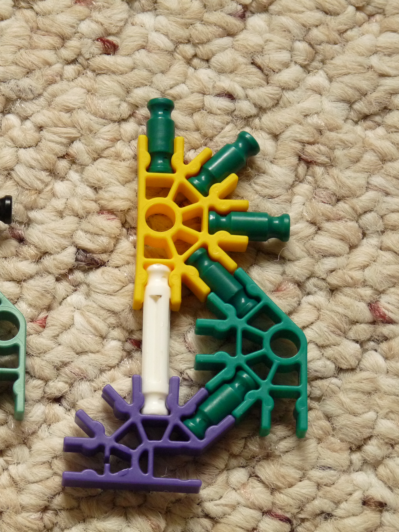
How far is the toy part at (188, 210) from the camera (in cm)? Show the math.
Endpoints: (181, 137), (176, 311)
True size ≈ 3.7 cm
Size in pixels = √((181 - 176)² + (311 - 137)²) = 174 px
Focal length ≈ 2820 px
Depth = focal length × true size / size in pixels = 2820 × 3.7 / 174 = 60.0 cm
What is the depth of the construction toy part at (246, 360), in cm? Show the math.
Endpoints: (197, 319), (306, 432)
True size ≈ 3.3 cm
Size in pixels = √((306 - 197)² + (432 - 319)²) = 157 px
Depth = focal length × true size / size in pixels = 2820 × 3.3 / 157 = 59.3 cm
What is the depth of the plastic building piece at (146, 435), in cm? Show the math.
Endpoints: (74, 420), (234, 420)
True size ≈ 3.3 cm
Size in pixels = 234 - 74 = 160 px
Depth = focal length × true size / size in pixels = 2820 × 3.3 / 160 = 58.2 cm
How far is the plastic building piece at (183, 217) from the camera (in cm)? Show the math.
Endpoints: (149, 102), (142, 304)
True size ≈ 4.3 cm
Size in pixels = √((149 - 142)² + (304 - 102)²) = 202 px
Depth = focal length × true size / size in pixels = 2820 × 4.3 / 202 = 60.0 cm
